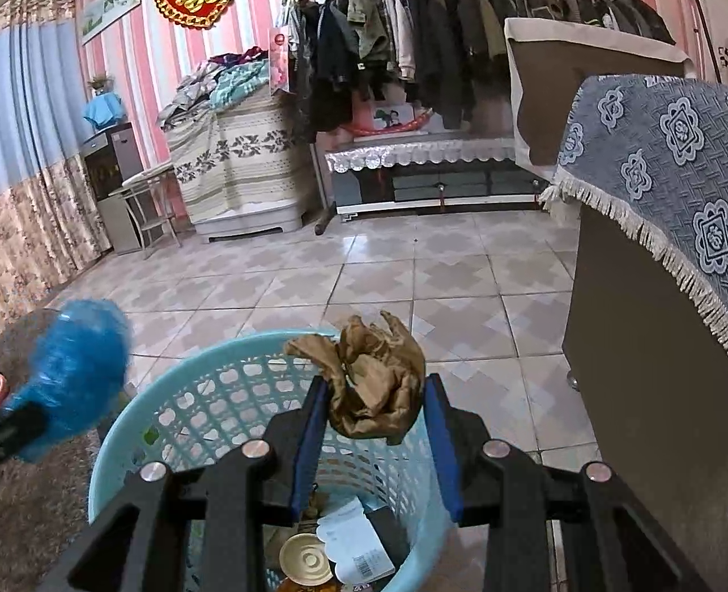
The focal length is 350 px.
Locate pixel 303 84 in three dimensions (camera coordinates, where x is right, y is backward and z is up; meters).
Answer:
(-0.292, -1.408, 0.992)

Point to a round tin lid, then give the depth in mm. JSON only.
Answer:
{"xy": [308, 561], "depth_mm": 287}

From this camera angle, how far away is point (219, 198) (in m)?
1.847

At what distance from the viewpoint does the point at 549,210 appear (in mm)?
605

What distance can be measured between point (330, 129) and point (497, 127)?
97.6 cm

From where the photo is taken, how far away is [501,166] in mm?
1655

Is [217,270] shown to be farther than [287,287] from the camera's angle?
Yes

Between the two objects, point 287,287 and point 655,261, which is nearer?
point 655,261

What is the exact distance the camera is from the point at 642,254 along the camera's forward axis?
374 millimetres

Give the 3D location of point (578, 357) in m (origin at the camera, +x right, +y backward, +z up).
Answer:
(0.483, -0.675, -0.141)

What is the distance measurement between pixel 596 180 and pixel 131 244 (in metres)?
2.951

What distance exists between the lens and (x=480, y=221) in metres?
1.671

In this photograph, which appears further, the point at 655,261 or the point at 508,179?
the point at 508,179

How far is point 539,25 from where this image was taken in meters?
1.007

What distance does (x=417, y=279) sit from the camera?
1294mm

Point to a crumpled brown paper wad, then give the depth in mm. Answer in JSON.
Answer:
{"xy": [373, 374], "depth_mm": 117}

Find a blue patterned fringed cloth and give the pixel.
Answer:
(713, 193)

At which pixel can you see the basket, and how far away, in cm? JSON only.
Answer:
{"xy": [215, 391], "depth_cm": 28.2}

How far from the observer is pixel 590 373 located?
2.009 ft

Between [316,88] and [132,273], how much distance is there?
5.324 ft

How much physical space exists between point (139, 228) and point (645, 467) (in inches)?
118.03
